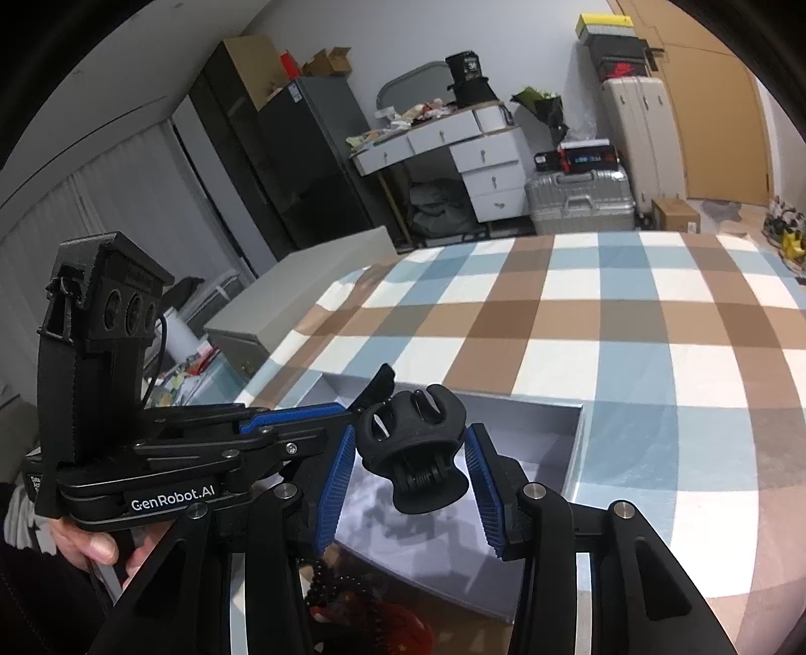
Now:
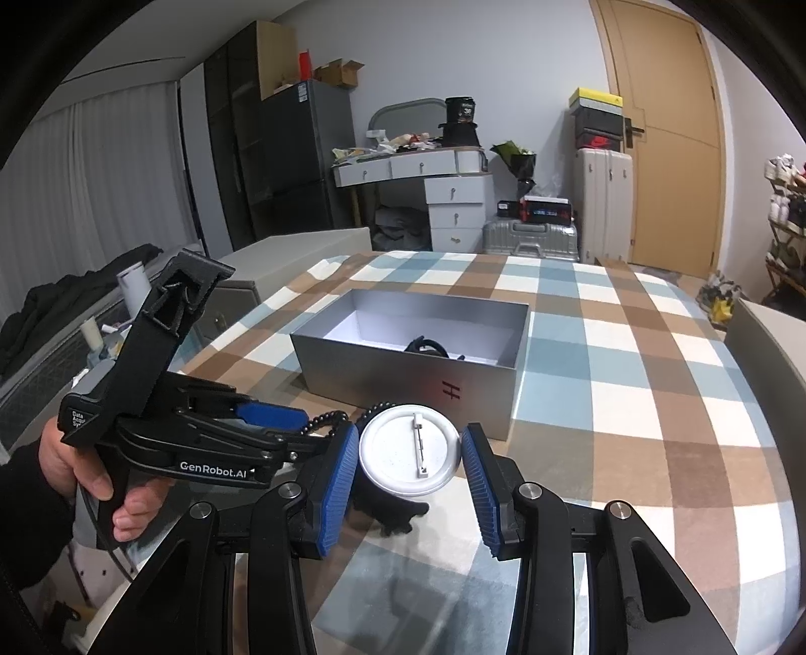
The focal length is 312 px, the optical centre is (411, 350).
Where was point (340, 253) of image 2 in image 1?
[354, 268]
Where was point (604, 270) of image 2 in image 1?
[679, 238]
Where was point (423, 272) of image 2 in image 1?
[449, 283]
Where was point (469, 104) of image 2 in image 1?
[472, 57]
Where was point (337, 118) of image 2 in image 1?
[341, 107]
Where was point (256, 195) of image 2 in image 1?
[284, 203]
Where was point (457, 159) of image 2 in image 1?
[477, 119]
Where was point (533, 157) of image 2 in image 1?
[558, 100]
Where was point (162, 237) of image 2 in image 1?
[205, 266]
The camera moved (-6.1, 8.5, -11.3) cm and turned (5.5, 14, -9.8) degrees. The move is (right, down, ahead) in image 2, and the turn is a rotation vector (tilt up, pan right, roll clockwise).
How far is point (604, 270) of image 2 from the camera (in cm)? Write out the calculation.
In image 1: (679, 238)
Lens distortion: too large to triangulate
Depth by eye ≈ 47.7 cm
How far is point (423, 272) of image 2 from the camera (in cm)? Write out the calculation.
In image 1: (449, 283)
Lens distortion: small
Without the rotation = (449, 283) rotated by (-5.5, -14, 9.8) degrees = (381, 315)
Parallax in y = 315 − 272 = 43 px
Pixels from centre = 315 − 350 = -35 px
Depth = (focal length × move down − pixels from centre × move ahead) ÷ parallax = (312 × 8.5 − (-35) × (-11.3)) ÷ 43 = (2652 − 395.5) ÷ 43 = 2256.5 ÷ 43 = 52.5 cm
